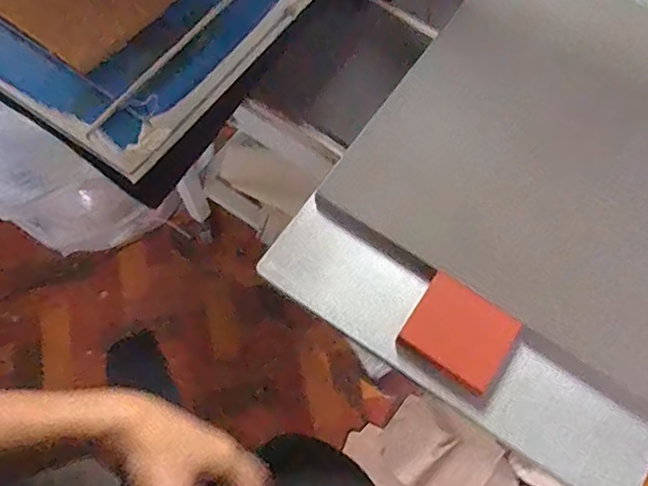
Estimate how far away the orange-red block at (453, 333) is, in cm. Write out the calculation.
Endpoints: (417, 303), (503, 361)
Physical span ≈ 9.9 cm
Apparent span = √((503 − 417)² + (361 − 303)²) = 104 px
Focal length ≈ 510 px
Depth = focal length × physical span / apparent span = 510 × 9.9 / 104 = 48.5 cm
